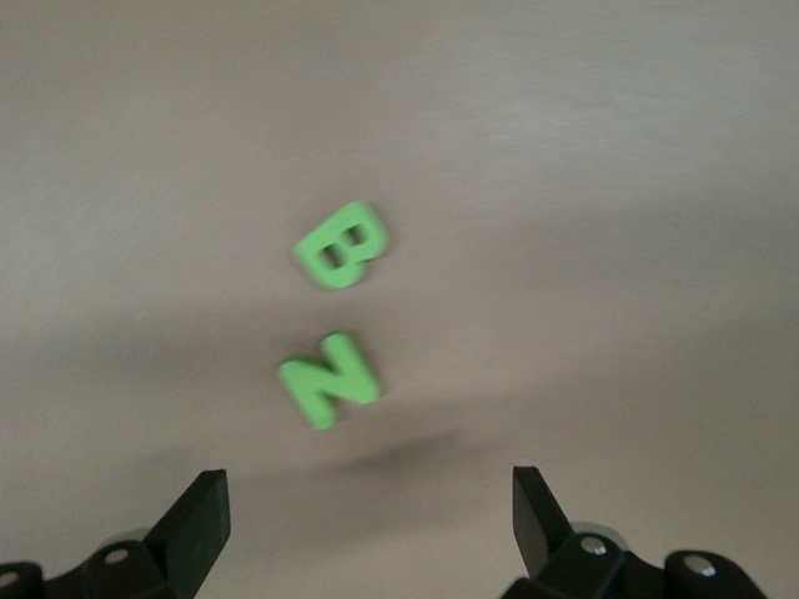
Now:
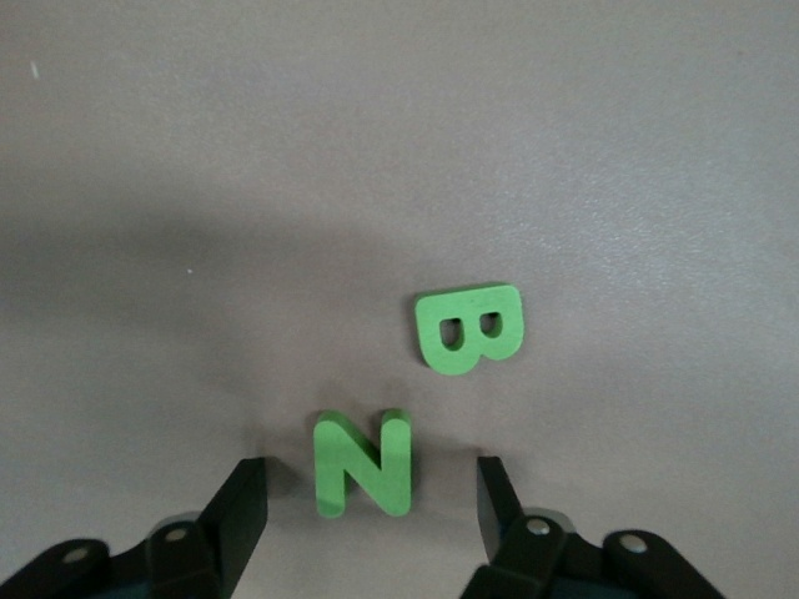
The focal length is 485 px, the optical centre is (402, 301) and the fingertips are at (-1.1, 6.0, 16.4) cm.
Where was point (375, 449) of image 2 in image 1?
[331, 364]
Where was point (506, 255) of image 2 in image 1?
[343, 182]
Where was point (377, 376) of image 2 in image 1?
[303, 316]
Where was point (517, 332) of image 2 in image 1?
[380, 229]
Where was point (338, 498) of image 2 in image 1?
[324, 410]
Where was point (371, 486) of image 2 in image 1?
[342, 390]
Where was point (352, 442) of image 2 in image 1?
[312, 368]
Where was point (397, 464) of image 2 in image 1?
[353, 365]
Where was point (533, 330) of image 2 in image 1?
[393, 222]
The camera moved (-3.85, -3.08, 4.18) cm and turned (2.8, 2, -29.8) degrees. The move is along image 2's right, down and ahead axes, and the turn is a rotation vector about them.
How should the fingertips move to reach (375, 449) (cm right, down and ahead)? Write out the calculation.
In image 1: (331, 364)
Lens distortion: small
With the camera's turn undone = (331, 364) rotated by (-2.8, -2, 29.8) degrees = (286, 339)
Parallax in y = 339 − 449 = -110 px
Pixels from centre = 339 − 301 = 38 px
Depth = (focal length × move down − pixels from centre × move ahead) ÷ parallax = (485 × (-3.08) − 38 × 4.18) ÷ (-110) = (-1493.8 − 158.84) ÷ (-110) = -1652.64 ÷ (-110) = 15.0 cm
Right of the camera = (x − centre x) × depth ÷ focal length = (375 − 402) × 15.0 ÷ 485 = -0.8 cm
Down from the camera = (y − centre y) × depth ÷ focal length = (449 − 301) × 15.0 ÷ 485 = 4.6 cm
From the fingertips = (right, down, depth) − fingertips = (-0.8, 4.6, 15.0) − (-1.1, 6.0, 16.4) = (0.3, -1.4, -1.4) cm
Between the fingers? maybe
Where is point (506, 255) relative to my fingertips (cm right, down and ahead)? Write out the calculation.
In image 1: (343, 182)
Lens distortion: small
With the camera's turn undone = (343, 182) rotated by (-2.8, -2, 29.8) degrees = (388, 188)
Parallax in x = 388 − 506 = -118 px
Pixels from centre = 388 − 402 = -14 px
Depth = (focal length × move right − pixels from centre × move ahead) ÷ parallax = (485 × (-3.85) − (-14) × 4.18) ÷ (-118) = (-1867.25 − (-58.52)) ÷ (-118) = -1808.73 ÷ (-118) = 15.3 cm
Right of the camera = (x − centre x) × depth ÷ focal length = (506 − 402) × 15.3 ÷ 485 = 3.3 cm
Down from the camera = (y − centre y) × depth ÷ focal length = (255 − 301) × 15.3 ÷ 485 = -1.5 cm
From the fingertips = (right, down, depth) − fingertips = (3.3, -1.5, 15.3) − (-1.1, 6.0, 16.4) = (4.4, -7.5, -1.1) cm
Between the fingers? no
